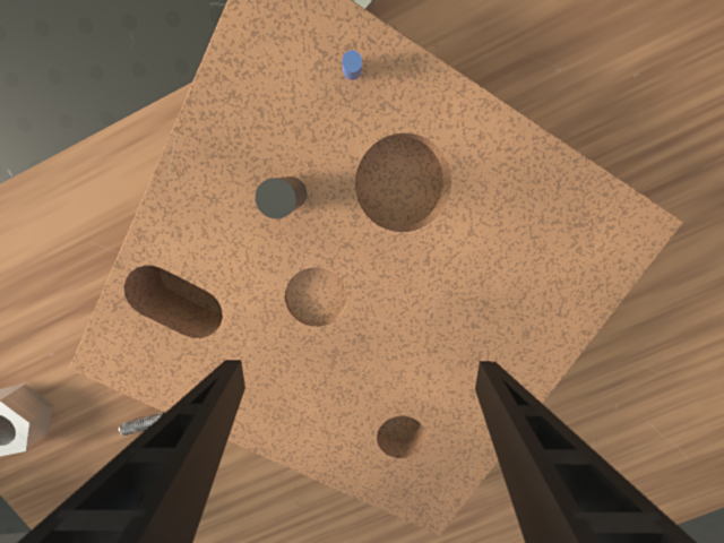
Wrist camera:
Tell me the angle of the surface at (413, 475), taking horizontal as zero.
0 degrees
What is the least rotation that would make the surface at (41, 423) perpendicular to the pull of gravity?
90 degrees
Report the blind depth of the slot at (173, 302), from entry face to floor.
3 centimetres
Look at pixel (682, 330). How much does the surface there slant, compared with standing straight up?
90 degrees
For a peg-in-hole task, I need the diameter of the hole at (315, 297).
3 centimetres
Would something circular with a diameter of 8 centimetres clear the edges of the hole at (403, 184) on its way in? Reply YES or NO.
NO
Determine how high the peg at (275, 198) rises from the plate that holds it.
3 centimetres
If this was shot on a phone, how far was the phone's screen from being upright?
75 degrees
